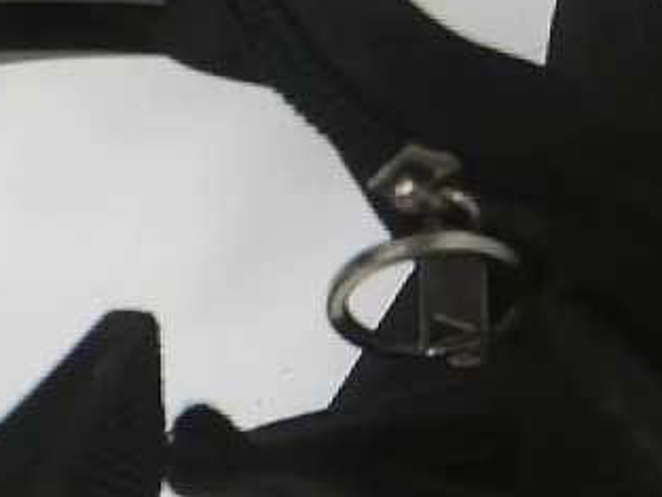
What's the distance from my viewpoint to the spot at pixel 123,199? Use cm.
34cm.

What's the distance from my viewpoint to the spot at pixel 208,159? Use cm.
34cm.

What's the distance from my viewpoint to the spot at pixel 121,453? Use cm.
10cm.

What's the distance from my viewpoint to the spot at pixel 637,426? Use cm.
9cm.

What's the distance from my viewpoint to the spot at pixel 7,373? Use cm.
35cm.

What's the distance from my viewpoint to the spot at pixel 383,87? Use cm.
12cm.

The spot at pixel 345,119 — depth? Use cm.
13cm.

What is the Euclidean distance between the spot at pixel 637,426 and the spot at pixel 345,119? Use cm.
5cm.

